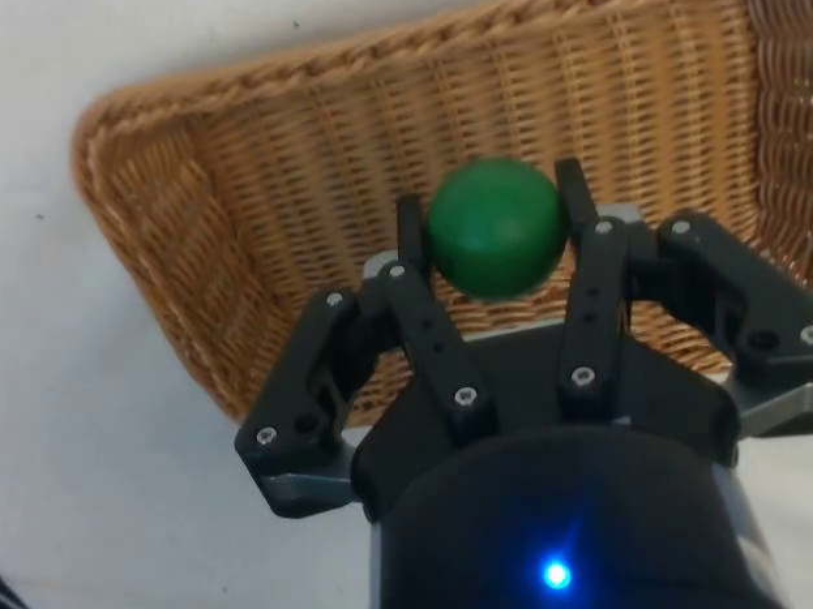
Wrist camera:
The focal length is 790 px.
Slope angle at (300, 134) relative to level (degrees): 3°
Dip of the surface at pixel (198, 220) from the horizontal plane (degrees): 69°
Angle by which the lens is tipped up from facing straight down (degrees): 38°
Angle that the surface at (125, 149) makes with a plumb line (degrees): 23°
